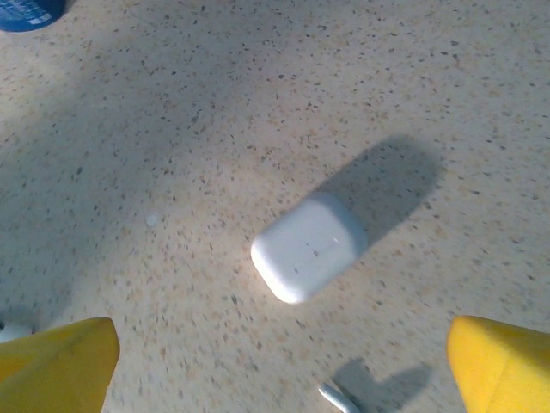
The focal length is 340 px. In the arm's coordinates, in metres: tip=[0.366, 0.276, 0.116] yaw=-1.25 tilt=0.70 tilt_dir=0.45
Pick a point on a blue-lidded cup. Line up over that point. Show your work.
Blue-lidded cup: pixel (20, 15)
Spot straight below the gripper: (300, 312)
Offset right in the image ≈ -0.189 m
Offset up in the image ≈ 0.202 m
Image right, in the arm's axes = (cos(yaw), sin(yaw)) = (cos(-1.25), sin(-1.25)) = (0.315, -0.949)
Image up, in the arm's axes = (-sin(yaw), cos(yaw)) = (0.949, 0.315)
Move = offset right × image right + offset up × image up = -0.189 × (0.315, -0.949) + 0.202 × (0.949, 0.315) = (0.132, 0.243) m
Target = tip + move = (0.366, 0.276) + (0.132, 0.243) = (0.498, 0.519) m
Distance to move = √(0.132² + 0.243²) = 0.277 m
Lined up before the move (within 0.02 m)? 0.277 ≥ 0.02, so no
